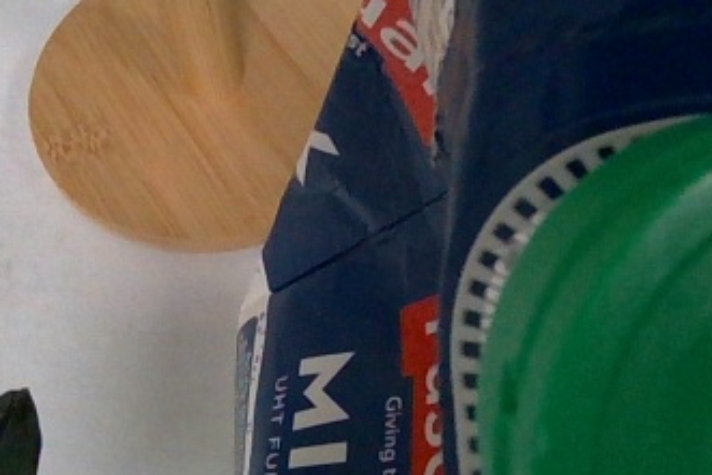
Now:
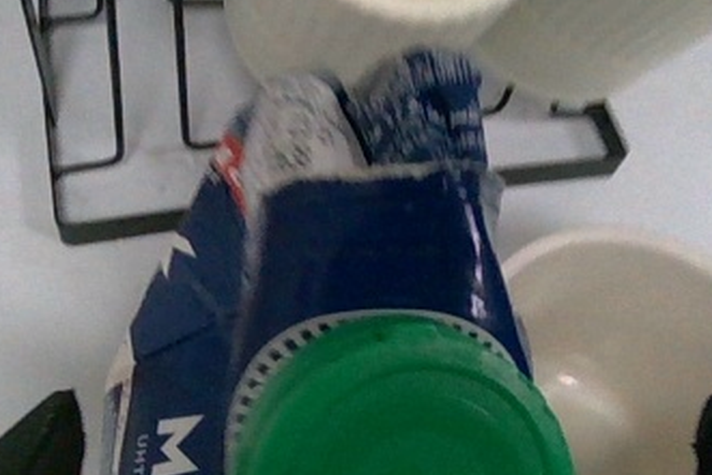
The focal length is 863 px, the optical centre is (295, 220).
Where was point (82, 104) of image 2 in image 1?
hidden
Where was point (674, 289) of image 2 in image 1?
out of view
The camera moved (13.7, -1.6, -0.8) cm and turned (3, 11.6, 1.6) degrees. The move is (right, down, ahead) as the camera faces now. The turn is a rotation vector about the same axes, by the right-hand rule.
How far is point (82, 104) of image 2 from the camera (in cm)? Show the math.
Same point in image 1: hidden, so can't triangulate
Depth by eye ~ 33.4 cm
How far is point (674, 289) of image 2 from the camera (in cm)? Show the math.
Same point in image 1: out of view, so can't triangulate
Depth by eye ~ 23.6 cm
